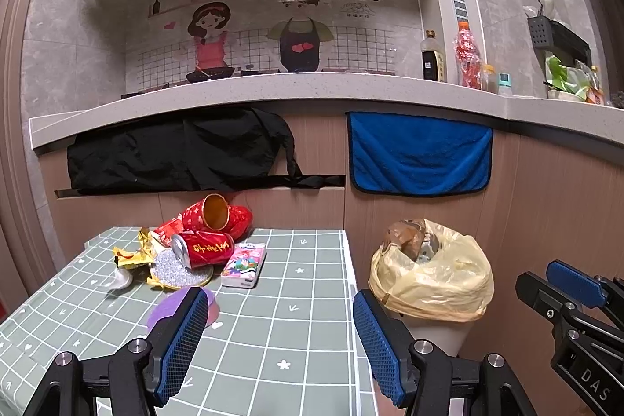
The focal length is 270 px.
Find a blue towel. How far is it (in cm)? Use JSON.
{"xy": [419, 152], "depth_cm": 50.2}
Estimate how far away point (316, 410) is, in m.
0.21
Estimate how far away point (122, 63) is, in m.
0.98
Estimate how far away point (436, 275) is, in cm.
37.2
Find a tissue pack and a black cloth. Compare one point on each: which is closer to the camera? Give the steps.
Tissue pack: at (244, 265), depth ≈ 42.8 cm
Black cloth: at (177, 152), depth ≈ 55.2 cm
Compare the depths: 42.8 < 55.2
Closer: tissue pack
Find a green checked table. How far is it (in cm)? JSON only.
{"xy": [279, 341], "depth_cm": 30.6}
